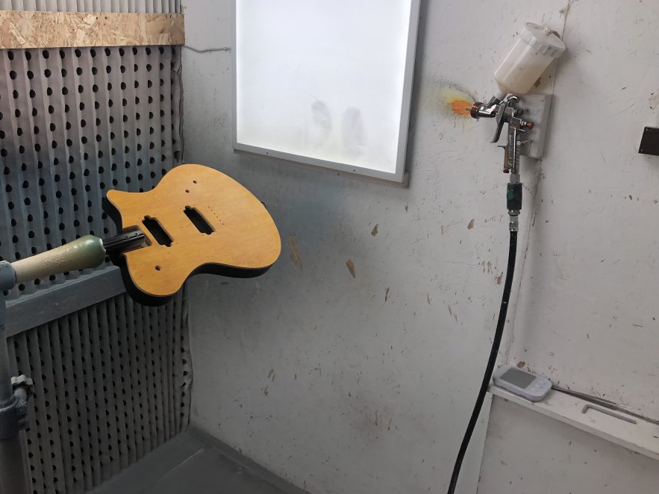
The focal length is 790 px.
What distance is the spray gun at 510,110 from the camera at? Tell me briefly. Its depth is about 1.6 meters.
For this image, determine the depth of the guitar body at 191,231. Tell me briefly. It's 1.7 meters away.
Is the wooden handle at 61,259 out past 0.7 meters from the camera? (yes/no) Yes
What's the camera depth reading for the wall-mounted gun holder at 538,121? Tell me briefly. The depth is 1.6 meters.
I'd like the distance from the camera to the surface at 128,346. Tell me briefly. It's about 2.3 meters away.
Give the 3D distance separating the guitar body at 191,231 and the spray gun at 510,110. Tell me briefly. Around 0.7 meters, point to point.
If you measured straight from the wooden handle at 61,259 to the wall-mounted gun holder at 538,121 with a ruler, what would you get? Tell me briefly. Looks like 1.0 meters.
Which object has the greater depth, the surface at 257,57 or the surface at 603,331? Tell me briefly. The surface at 257,57 is further away.
